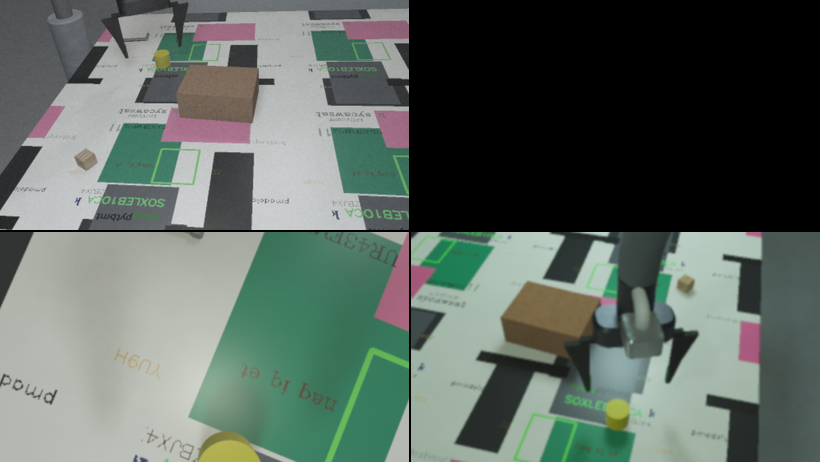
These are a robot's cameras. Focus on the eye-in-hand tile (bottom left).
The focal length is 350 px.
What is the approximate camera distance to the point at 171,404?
188mm

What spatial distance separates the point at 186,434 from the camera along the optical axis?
0.187 m

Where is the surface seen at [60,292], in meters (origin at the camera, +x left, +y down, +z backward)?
(0.078, -0.029, -0.193)

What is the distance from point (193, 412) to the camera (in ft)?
0.615

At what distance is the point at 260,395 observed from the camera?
188mm

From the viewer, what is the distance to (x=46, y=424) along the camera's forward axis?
18.8 cm

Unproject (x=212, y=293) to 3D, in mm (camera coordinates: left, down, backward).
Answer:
(-4, -29, -192)

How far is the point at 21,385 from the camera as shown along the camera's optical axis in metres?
0.190

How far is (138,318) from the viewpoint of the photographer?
19.2 cm

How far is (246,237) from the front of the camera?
195mm

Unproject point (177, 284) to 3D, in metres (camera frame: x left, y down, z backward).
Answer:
(0.014, -0.034, -0.193)

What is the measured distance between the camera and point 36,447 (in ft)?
0.614
